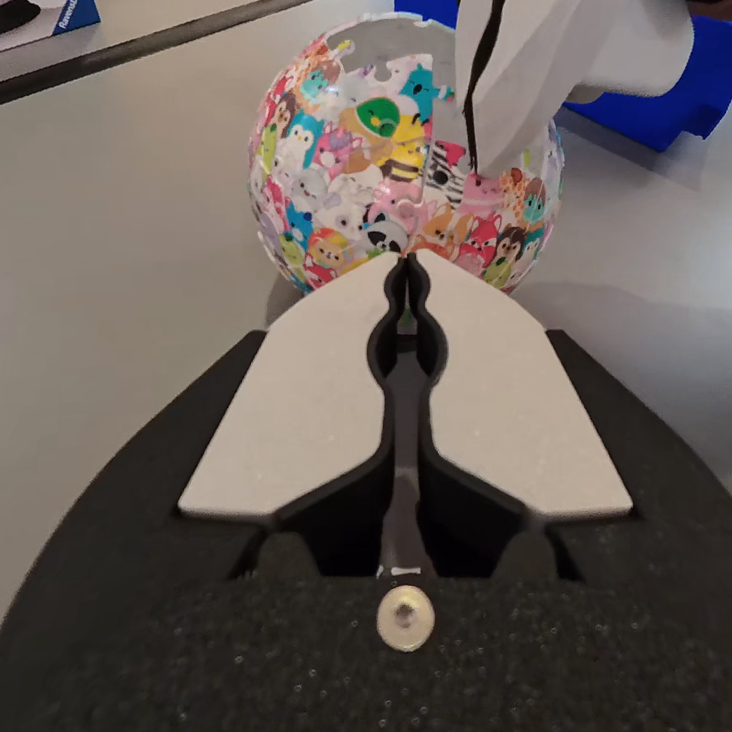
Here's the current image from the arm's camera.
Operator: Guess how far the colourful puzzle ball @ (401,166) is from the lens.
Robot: 133 mm.
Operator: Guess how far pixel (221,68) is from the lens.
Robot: 327 mm.
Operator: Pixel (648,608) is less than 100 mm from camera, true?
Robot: Yes.
